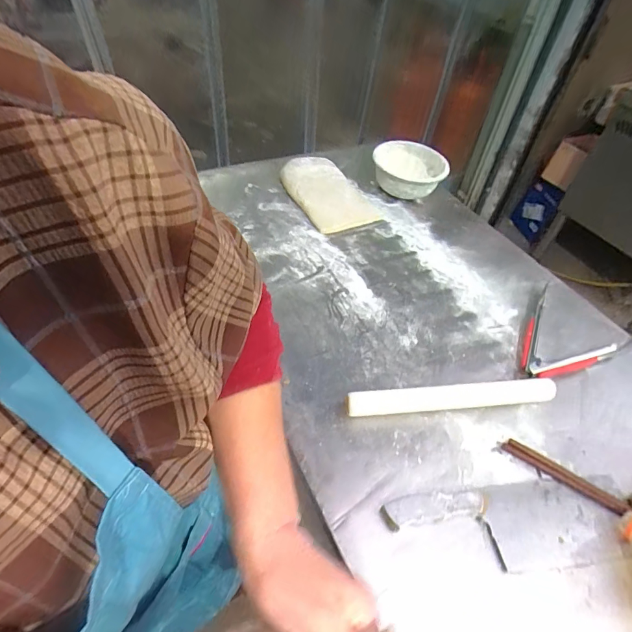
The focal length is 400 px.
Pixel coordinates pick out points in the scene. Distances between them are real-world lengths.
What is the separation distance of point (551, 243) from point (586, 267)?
19.8 centimetres

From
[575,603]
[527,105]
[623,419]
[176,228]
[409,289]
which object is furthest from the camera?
[527,105]

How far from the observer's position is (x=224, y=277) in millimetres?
250

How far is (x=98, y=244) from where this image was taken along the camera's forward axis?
15.8cm

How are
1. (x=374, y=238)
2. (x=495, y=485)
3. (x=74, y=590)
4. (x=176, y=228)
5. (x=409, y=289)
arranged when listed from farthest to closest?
(x=374, y=238)
(x=409, y=289)
(x=495, y=485)
(x=74, y=590)
(x=176, y=228)

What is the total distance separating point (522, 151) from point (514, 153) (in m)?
0.037

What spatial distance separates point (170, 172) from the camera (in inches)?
7.03

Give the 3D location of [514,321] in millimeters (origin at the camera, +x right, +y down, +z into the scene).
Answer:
(332, 9, 661)

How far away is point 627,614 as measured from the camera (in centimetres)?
39.7

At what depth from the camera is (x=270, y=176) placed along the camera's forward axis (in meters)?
0.884

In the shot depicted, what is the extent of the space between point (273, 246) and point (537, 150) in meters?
1.749

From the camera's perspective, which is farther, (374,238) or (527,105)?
(527,105)

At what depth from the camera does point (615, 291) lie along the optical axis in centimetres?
180.5

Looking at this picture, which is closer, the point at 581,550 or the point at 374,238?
the point at 581,550

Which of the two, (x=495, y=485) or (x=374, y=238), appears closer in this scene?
(x=495, y=485)

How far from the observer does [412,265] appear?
738mm

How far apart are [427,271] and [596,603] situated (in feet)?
1.657

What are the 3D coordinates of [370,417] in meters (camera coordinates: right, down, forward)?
(0.071, 0.132, 0.516)

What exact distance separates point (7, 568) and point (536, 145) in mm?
2250

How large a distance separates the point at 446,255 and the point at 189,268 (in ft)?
2.089

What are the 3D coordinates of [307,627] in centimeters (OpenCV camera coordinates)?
(-0.5, 18.7, 23.8)

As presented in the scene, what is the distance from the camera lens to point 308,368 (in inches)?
21.99

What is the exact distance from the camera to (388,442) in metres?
0.503
